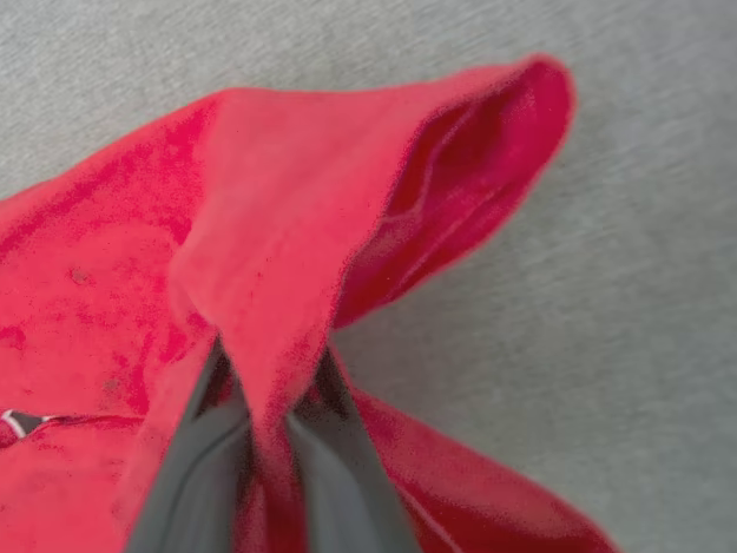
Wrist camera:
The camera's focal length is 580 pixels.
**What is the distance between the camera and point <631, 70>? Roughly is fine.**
15 centimetres

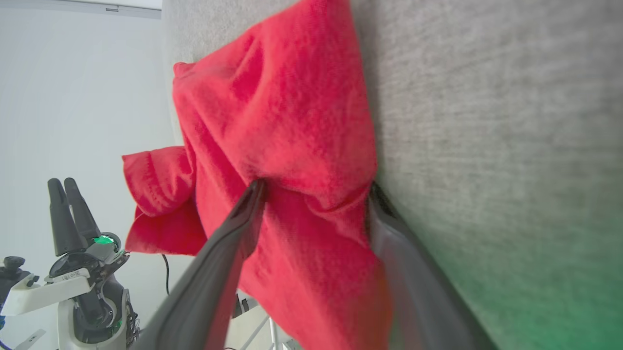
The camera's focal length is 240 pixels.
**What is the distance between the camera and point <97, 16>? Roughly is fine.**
77 centimetres

